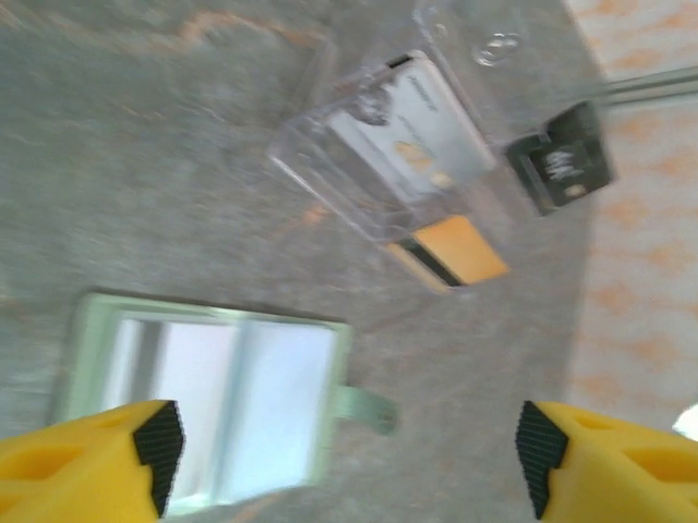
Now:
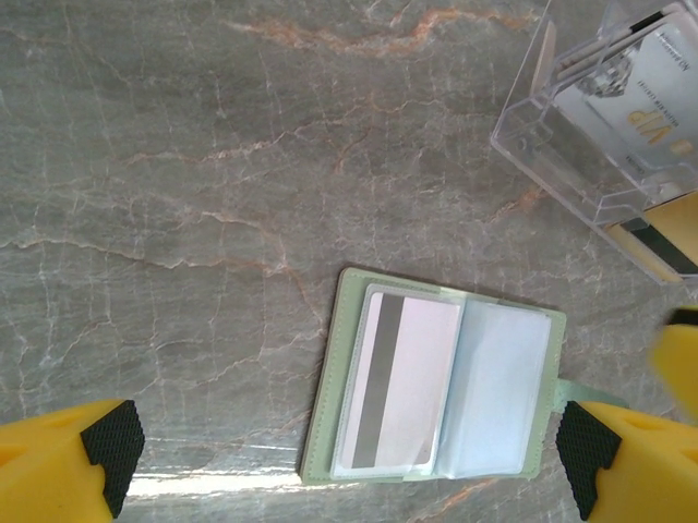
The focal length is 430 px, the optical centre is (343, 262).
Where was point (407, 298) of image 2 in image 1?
[170, 322]
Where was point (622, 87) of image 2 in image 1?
[385, 118]
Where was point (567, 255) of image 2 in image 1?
[351, 269]
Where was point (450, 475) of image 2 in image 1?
[228, 499]
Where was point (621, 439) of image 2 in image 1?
on the gripper
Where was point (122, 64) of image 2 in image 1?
out of view
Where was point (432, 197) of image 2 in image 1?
[203, 213]
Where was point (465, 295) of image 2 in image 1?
[242, 315]
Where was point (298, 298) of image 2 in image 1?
[21, 332]
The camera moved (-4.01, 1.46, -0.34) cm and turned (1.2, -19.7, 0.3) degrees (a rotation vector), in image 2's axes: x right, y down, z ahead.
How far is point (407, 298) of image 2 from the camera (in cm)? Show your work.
Same point in image 1: (170, 322)
Lens distortion: small
With the camera's turn undone = (170, 322) rotated by (-1.2, 19.7, -0.3) degrees = (326, 327)
Disparity in x = 326 - 407 = -81 px
Pixels from centre = 326 - 343 = -17 px
Depth = (focal length × move right - pixels from centre × move ahead) / disparity = (430 × (-4.01) - (-17) × (-0.34)) / (-81) = (-1724.3 - 5.78) / (-81) = -1730.08 / (-81) = 21.4 cm
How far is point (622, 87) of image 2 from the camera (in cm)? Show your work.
Same point in image 1: (385, 118)
Lens distortion: small
With the camera's turn undone = (385, 118) rotated by (-1.2, 19.7, -0.3) degrees = (544, 114)
Disparity in x = 544 - 622 = -78 px
Pixels from centre = 544 - 343 = 201 px
Depth = (focal length × move right - pixels from centre × move ahead) / disparity = (430 × (-4.01) - 201 × (-0.34)) / (-78) = (-1724.3 - (-68.34)) / (-78) = -1655.96 / (-78) = 21.2 cm
